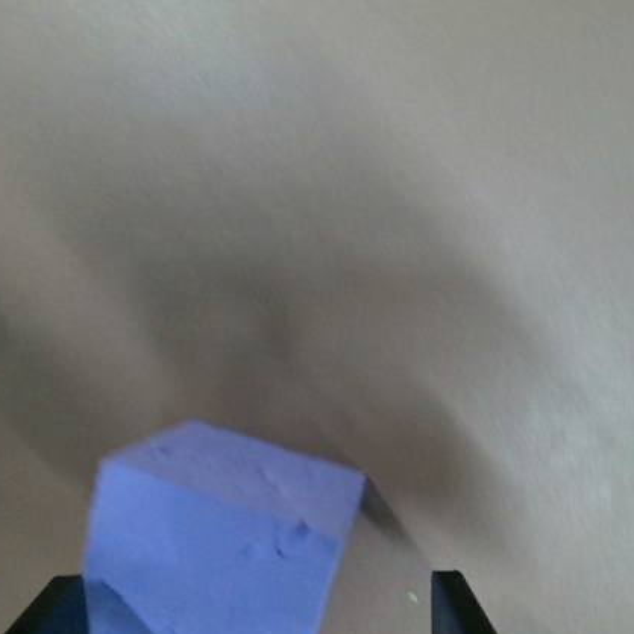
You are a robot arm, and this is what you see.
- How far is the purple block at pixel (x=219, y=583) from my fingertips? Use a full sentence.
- The distance from the fingertips to the purple block at pixel (x=219, y=583) is 3.2 cm.
